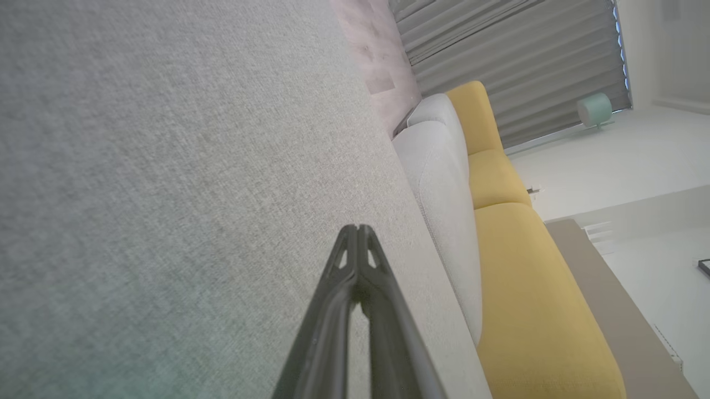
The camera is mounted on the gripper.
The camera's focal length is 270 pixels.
The distance between the camera and pixel <84, 341> comes out to 0.08m.
The distance between the camera and pixel <92, 203> comes out to 0.09m.
The distance between the camera and pixel <579, 61> comes out to 2.75m.
